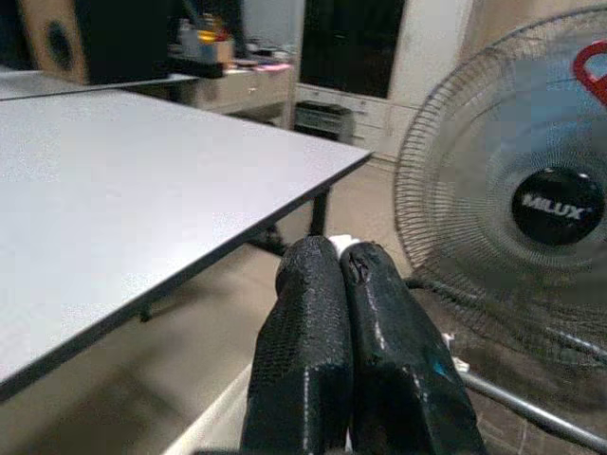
**Depth reading at the surface at column 373, row 245, in cm? No need to be exact.**
Approximately 9 cm.

**Is the surface at column 35, row 341 farther from the camera than the surface at column 322, row 308? Answer yes or no.**
Yes.

**distance from camera to the surface at column 244, row 236, in cm? No need to be exact.**
Approximately 42 cm.

**What's the distance from my viewpoint to the surface at column 49, row 343, in cm? No need to be exact.**
Approximately 25 cm.

